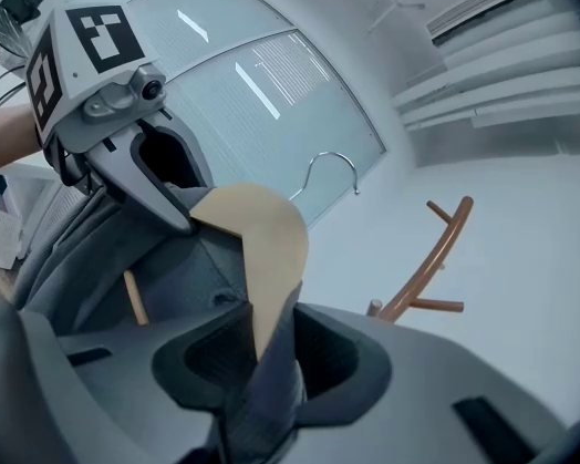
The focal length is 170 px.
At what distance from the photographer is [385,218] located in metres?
1.011

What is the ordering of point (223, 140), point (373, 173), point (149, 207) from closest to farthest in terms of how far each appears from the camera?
point (149, 207) < point (223, 140) < point (373, 173)

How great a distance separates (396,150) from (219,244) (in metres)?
1.400

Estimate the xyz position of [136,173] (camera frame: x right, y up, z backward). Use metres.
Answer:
(-0.099, 0.037, -0.079)

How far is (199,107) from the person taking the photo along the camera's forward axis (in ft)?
2.064

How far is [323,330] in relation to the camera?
0.232 ft

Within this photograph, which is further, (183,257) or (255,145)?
(255,145)

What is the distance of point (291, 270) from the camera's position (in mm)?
109

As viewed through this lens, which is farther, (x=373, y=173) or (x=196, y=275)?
(x=373, y=173)

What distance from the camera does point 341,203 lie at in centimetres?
95.8

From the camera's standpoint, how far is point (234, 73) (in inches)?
24.87

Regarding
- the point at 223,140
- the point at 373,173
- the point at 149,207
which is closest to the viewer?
the point at 149,207

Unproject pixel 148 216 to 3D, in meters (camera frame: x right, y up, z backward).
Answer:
(-0.094, 0.009, -0.089)

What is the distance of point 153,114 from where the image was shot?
0.098m

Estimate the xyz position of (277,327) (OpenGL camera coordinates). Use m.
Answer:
(-0.007, -0.060, -0.098)

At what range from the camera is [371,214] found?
40.46 inches

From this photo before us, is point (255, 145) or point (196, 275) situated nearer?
point (196, 275)

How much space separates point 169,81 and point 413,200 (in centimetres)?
158.6

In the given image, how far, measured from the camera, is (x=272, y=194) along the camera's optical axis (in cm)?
11.8

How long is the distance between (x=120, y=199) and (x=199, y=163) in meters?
0.081

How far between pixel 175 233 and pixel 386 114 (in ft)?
4.749

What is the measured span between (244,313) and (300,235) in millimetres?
61

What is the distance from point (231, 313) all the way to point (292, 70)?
1.151m
